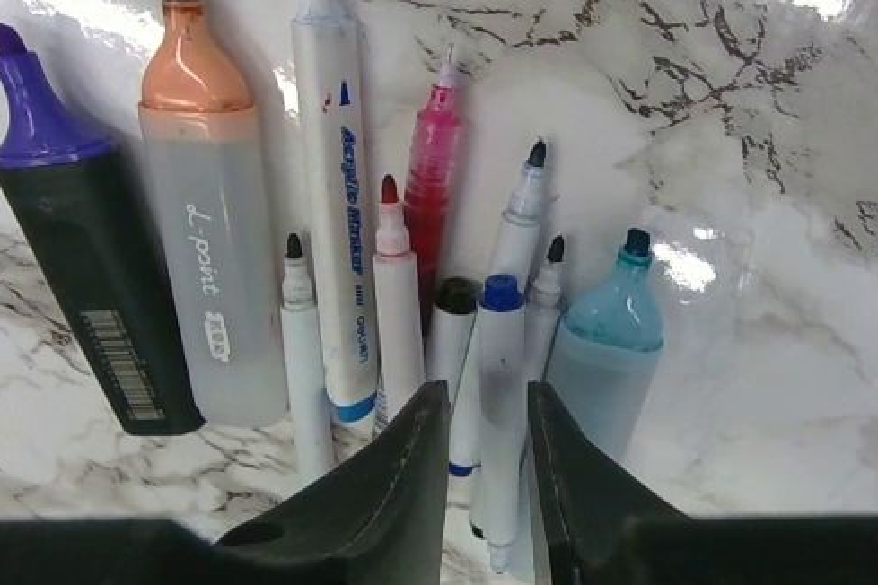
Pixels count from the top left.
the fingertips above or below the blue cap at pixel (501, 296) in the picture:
below
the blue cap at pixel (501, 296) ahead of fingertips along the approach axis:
1.9 cm
